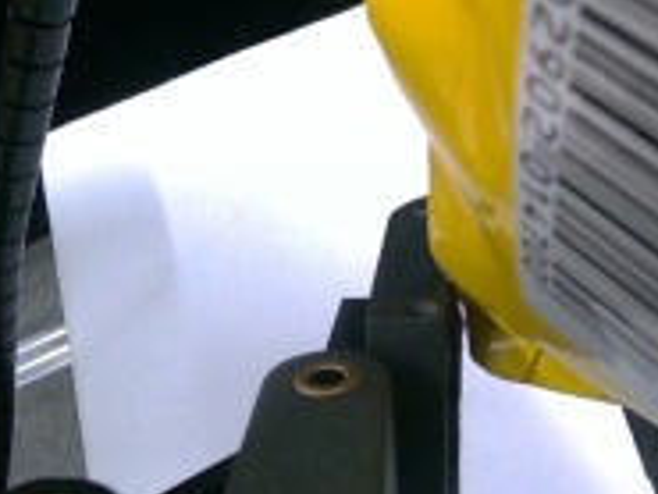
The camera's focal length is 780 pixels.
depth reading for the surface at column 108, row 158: 14.6 inches
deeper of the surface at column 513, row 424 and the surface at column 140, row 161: the surface at column 140, row 161
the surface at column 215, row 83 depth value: 15.3 inches
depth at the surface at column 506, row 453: 8.4 inches
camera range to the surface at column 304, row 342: 10.4 inches
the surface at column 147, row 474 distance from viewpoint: 9.7 inches
